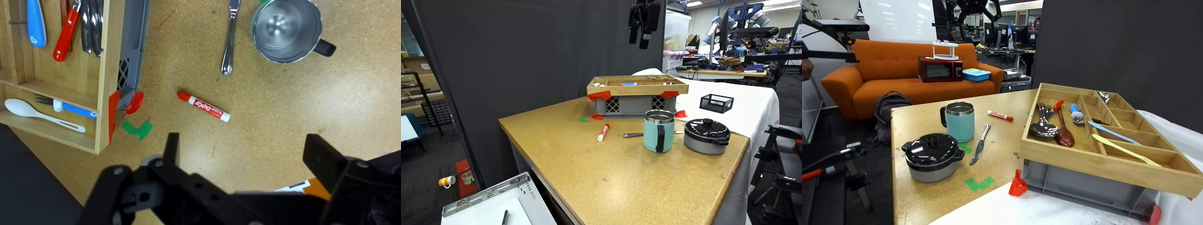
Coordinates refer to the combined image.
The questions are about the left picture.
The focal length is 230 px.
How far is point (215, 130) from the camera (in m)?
0.54
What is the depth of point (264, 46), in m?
0.39
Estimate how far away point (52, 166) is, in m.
0.69
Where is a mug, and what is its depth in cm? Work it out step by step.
Position in the image: (308, 36)
Edges: (252, 36), (322, 24)
Span in the image = sqrt((322 - 252)^2 + (36 - 24)^2) = 71 px
Actual span: about 10.9 cm
Distance = focal length * actual span / span in the image = 230 * 10.9 / 71 = 35.3 cm
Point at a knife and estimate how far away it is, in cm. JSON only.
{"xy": [230, 42], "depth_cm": 43.2}
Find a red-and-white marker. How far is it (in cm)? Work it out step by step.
Position in the image: (205, 106)
Edges: (177, 93), (229, 119)
Span in the image = sqrt((229 - 177)^2 + (119 - 93)^2) = 58 px
Actual span: about 12.6 cm
Distance = focal length * actual span / span in the image = 230 * 12.6 / 58 = 50.0 cm
